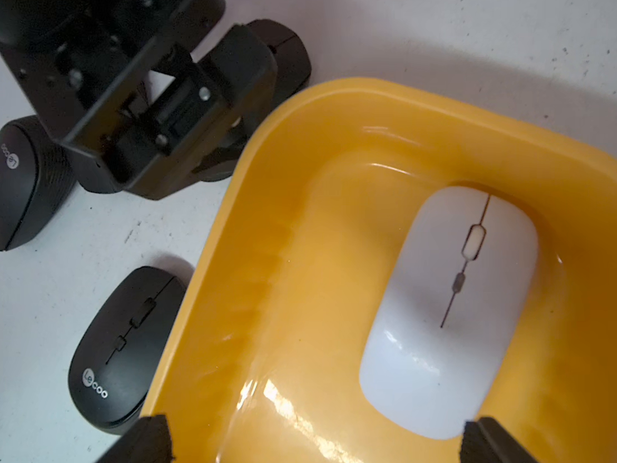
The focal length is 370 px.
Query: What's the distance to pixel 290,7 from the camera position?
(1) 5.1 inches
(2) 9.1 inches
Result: 2
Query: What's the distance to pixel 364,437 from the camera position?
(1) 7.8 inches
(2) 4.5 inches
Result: 1
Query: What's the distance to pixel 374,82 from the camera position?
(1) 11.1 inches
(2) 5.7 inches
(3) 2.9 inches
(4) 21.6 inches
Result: 2
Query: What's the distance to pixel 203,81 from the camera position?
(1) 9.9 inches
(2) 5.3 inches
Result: 2
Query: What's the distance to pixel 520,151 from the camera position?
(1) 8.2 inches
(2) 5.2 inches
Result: 2
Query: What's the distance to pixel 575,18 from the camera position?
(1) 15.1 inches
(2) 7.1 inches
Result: 2
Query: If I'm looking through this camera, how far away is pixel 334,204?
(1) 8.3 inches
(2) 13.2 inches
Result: 1
